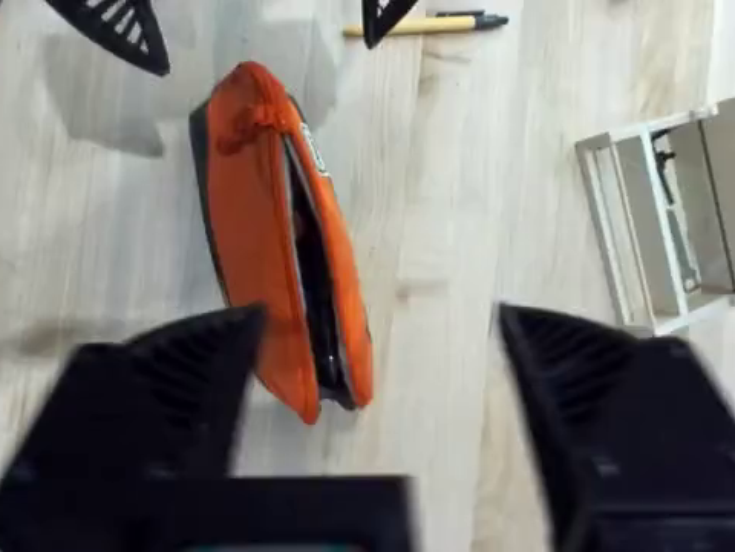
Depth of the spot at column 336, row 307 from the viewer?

34 cm

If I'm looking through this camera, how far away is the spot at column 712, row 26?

57 cm

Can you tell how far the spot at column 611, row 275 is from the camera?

51 cm

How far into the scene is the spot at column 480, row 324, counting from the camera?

47 cm

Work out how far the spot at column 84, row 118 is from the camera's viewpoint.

37 cm

